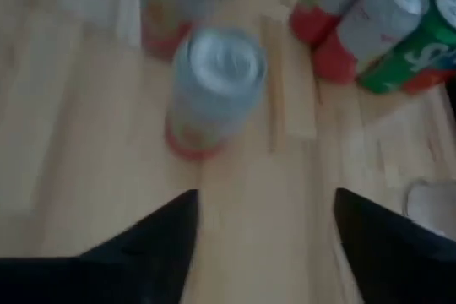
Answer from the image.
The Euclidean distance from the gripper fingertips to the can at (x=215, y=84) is 3.7in.
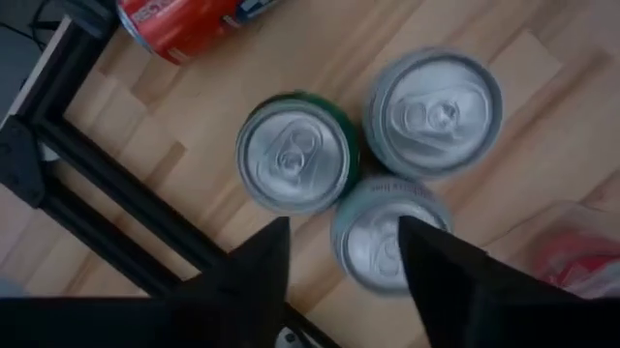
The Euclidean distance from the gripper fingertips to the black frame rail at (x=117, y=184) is 9.3in.
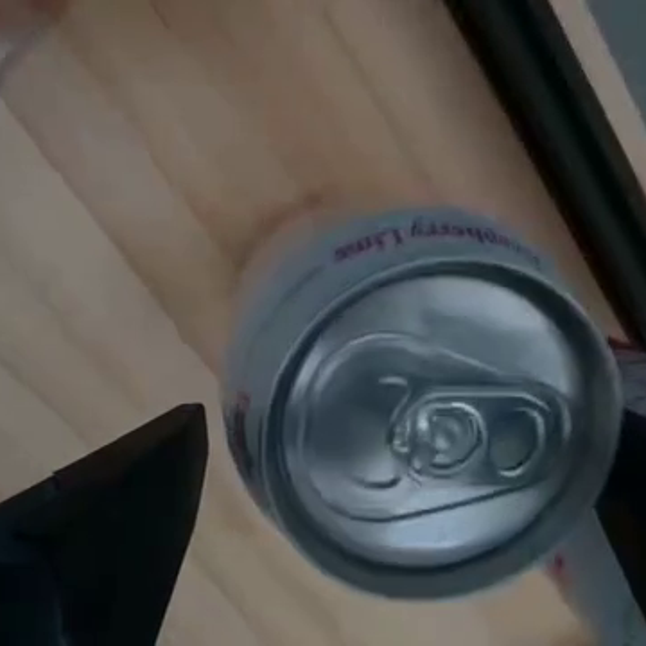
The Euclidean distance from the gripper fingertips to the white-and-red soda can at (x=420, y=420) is 1.0in.
